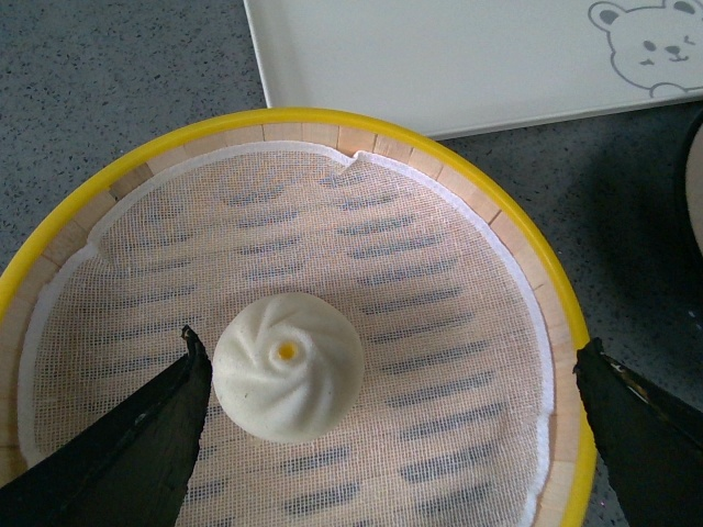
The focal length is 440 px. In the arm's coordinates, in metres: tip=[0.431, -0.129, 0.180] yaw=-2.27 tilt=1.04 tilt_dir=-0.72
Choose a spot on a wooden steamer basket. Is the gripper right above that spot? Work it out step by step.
Wooden steamer basket: pixel (59, 236)
Where the gripper would land: (360, 428)
Offset right in the image ~ -0.118 m
Offset up in the image ~ 0.059 m
Image right, in the arm's axes = (cos(yaw), sin(yaw)) = (cos(-2.27), sin(-2.27)) = (-0.644, -0.765)
Image up, in the arm's axes = (-sin(yaw), cos(yaw)) = (0.765, -0.644)
Move = offset right * image right + offset up * image up = -0.118 * (-0.644, -0.765) + 0.059 * (0.765, -0.644) = (0.121, 0.052) m
New position = tip + move = (0.431, -0.129) + (0.121, 0.052) = (0.552, -0.077) m
Distance to move = sqrt(0.121**2 + 0.052**2) = 0.132 m
Lined up (within 0.02 m)? 0.132 >= 0.02, so no
